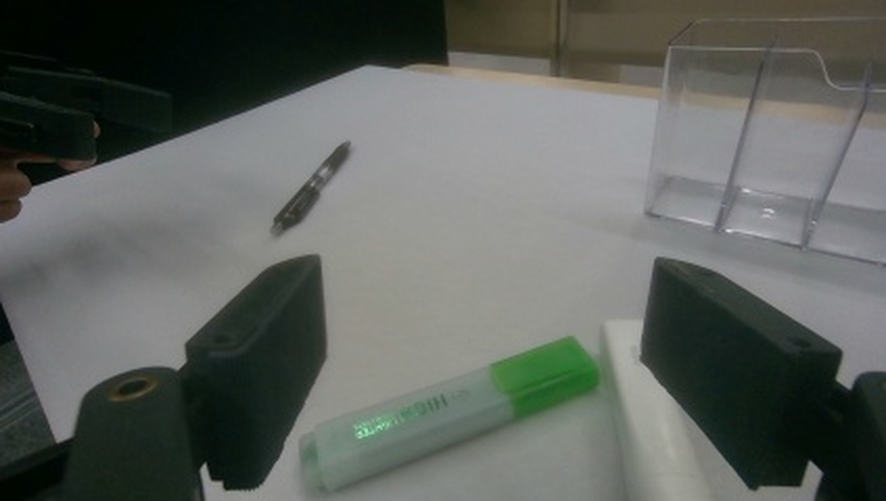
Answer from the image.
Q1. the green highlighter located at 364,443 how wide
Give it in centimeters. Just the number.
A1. 2.3

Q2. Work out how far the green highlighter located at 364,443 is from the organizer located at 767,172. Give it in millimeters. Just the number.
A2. 240

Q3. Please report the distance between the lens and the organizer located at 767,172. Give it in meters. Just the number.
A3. 0.237

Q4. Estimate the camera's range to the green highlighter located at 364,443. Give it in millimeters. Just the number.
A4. 166

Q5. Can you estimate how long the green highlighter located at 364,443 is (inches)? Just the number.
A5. 4.7

